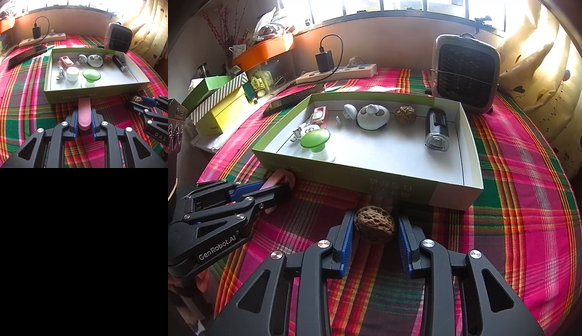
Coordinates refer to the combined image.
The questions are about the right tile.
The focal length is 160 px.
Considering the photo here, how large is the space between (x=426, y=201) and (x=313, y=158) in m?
0.128

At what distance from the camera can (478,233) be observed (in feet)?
0.359

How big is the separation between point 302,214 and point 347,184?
5.4 cm

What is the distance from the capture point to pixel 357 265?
10.6 centimetres

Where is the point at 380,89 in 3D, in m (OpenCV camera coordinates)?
(0.015, -0.178, 0.304)

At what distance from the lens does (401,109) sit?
0.192m

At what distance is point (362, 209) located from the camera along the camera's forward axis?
4.34 inches

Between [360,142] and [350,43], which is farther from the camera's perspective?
[350,43]

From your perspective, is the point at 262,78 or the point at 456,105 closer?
the point at 456,105

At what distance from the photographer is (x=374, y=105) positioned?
0.647ft

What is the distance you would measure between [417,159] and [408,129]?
0.173ft

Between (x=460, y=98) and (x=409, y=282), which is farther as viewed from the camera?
(x=460, y=98)

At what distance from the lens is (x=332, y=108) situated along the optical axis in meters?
0.248

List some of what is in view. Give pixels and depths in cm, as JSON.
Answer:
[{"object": "pink case", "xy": [279, 178], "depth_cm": 13.8}, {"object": "walnut", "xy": [373, 223], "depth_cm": 9.7}, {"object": "box", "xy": [401, 181], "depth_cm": 11.4}]

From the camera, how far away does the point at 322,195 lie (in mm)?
149

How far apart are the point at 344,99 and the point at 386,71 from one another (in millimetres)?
280

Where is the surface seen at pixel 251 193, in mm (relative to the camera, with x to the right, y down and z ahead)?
(-106, 18, 107)

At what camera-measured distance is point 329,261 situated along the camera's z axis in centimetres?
7.0
